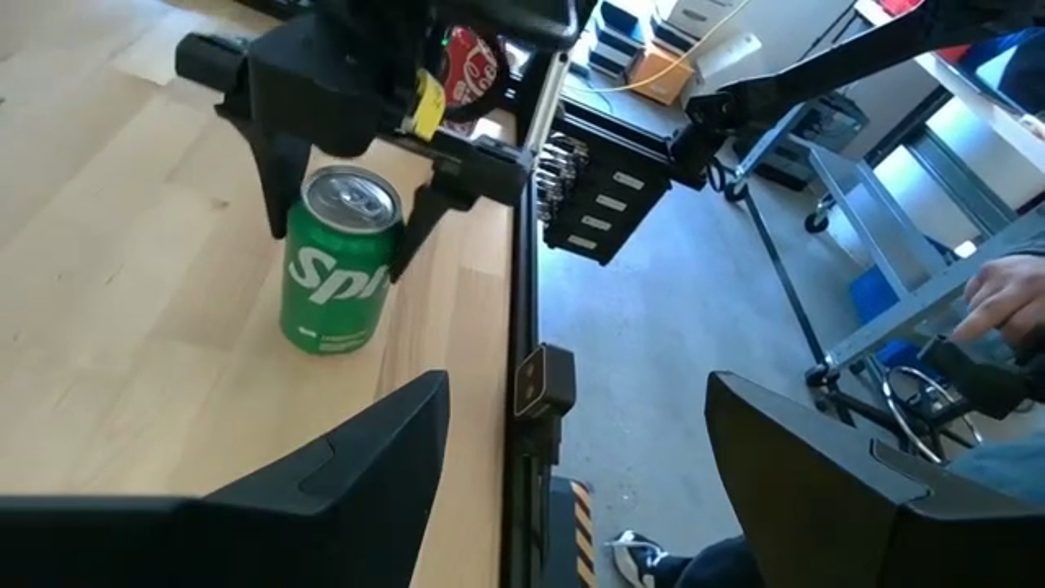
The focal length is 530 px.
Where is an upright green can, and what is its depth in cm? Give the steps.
Pixel: (338, 258)
Edges: (284, 254), (388, 267)
Span in pixels = sqrt((388 - 284)**2 + (267 - 254)**2) = 105 px
Real span ~ 5.8 cm
Depth = focal length * real span / span in pixels = 530 * 5.8 / 105 = 29.3 cm
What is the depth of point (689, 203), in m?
2.602
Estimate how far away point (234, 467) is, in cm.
29.8
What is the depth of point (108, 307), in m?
0.323
